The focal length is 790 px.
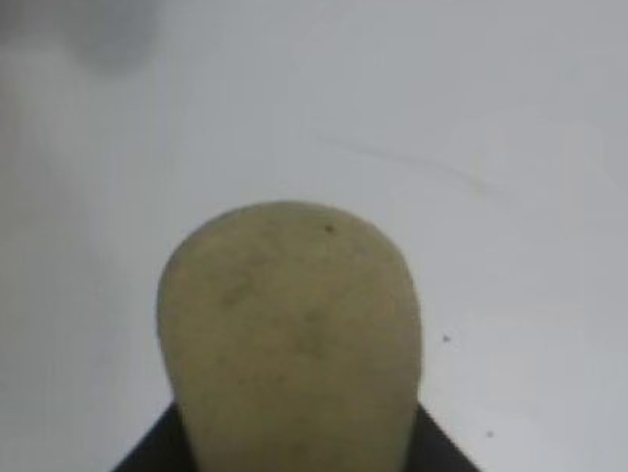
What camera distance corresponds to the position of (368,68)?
1.099 ft

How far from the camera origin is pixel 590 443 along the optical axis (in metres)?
0.355

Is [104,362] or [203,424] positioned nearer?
[203,424]

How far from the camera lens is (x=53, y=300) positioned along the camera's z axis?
0.335 meters

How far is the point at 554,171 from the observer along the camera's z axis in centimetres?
34.4

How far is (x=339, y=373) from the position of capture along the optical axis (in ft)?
0.260

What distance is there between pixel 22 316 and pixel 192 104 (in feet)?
0.377

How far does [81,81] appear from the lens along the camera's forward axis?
0.327 m

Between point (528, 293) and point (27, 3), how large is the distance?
0.799ft

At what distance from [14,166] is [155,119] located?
62mm

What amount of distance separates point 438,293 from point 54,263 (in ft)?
0.538

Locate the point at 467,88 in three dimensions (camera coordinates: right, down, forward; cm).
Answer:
(6.6, -6.3, 33.9)

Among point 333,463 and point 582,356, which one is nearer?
point 333,463

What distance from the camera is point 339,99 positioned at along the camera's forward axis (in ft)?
1.099

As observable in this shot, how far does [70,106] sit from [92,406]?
12.8 centimetres

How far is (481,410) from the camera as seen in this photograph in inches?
13.75

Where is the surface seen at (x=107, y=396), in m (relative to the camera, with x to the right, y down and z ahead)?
(-0.088, 0.069, 0.340)

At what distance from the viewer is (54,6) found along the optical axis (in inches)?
12.74

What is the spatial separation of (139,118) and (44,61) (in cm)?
4.5

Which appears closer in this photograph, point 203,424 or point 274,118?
point 203,424

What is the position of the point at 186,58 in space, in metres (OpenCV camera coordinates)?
(-0.053, -0.075, 0.329)
